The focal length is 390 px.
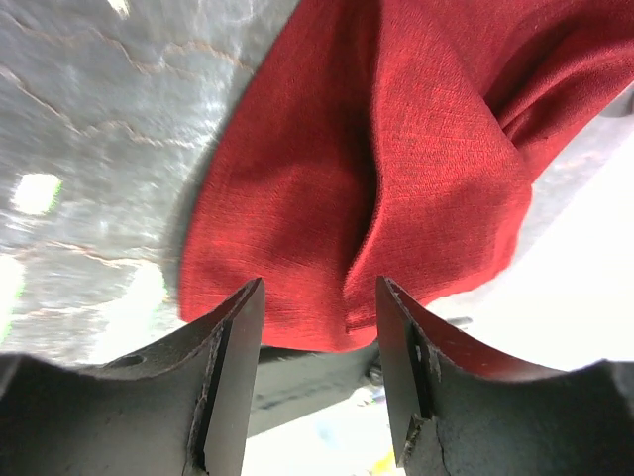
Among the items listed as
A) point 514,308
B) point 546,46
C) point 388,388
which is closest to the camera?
point 388,388

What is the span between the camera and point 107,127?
0.127m

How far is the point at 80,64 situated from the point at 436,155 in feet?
0.456

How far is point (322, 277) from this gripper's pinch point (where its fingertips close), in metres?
0.041

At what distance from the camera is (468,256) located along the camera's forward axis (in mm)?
214

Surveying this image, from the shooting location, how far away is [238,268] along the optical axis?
0.185m

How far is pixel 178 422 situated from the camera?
0.204 ft

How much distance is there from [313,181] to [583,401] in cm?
14.7

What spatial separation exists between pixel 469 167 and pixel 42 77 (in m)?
0.175

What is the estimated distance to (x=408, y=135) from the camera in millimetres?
162

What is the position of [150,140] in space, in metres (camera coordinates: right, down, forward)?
(-0.062, -0.036, 0.139)

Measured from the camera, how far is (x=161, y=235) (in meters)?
0.169

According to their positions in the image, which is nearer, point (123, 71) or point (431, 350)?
point (431, 350)

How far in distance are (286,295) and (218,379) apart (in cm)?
11.0

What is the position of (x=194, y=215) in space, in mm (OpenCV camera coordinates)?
(-55, -10, 166)

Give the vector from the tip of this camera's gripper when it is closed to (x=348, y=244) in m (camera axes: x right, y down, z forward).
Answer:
(0.014, -0.016, 0.038)

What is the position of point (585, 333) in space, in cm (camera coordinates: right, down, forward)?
(46.5, 16.6, 67.8)

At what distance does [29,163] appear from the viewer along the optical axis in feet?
0.392

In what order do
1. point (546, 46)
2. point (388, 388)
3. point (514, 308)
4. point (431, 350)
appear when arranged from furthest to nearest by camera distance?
1. point (514, 308)
2. point (546, 46)
3. point (388, 388)
4. point (431, 350)

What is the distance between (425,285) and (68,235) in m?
0.158

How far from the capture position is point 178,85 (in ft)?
0.438

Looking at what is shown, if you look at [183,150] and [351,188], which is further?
[351,188]

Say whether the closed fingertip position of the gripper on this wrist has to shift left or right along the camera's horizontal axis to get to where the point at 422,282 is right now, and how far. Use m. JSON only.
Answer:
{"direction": "right", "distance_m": 0.052}

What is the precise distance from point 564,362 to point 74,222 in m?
0.798

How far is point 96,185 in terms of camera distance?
0.137 meters

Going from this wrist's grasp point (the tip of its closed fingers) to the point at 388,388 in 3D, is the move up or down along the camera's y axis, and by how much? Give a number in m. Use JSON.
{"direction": "down", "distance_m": 0.027}

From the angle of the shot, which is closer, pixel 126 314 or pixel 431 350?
pixel 431 350
